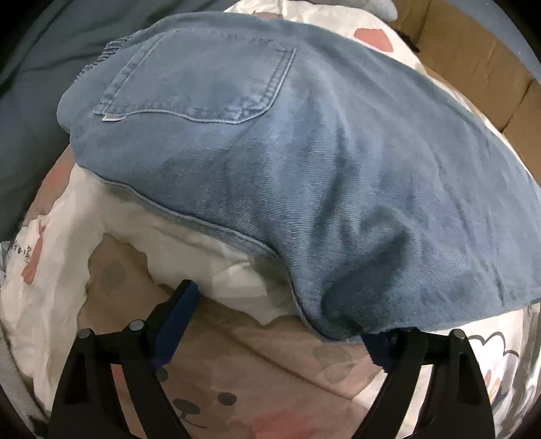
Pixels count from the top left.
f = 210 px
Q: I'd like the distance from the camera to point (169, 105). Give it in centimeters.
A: 13.5 cm
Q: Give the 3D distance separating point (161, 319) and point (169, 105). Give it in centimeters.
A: 15.6 cm
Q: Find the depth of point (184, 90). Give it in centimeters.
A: 14.0 cm
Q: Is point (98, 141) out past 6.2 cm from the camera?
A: yes
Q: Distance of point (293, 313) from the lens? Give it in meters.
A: 0.108 m
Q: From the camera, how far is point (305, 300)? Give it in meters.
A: 0.099 m
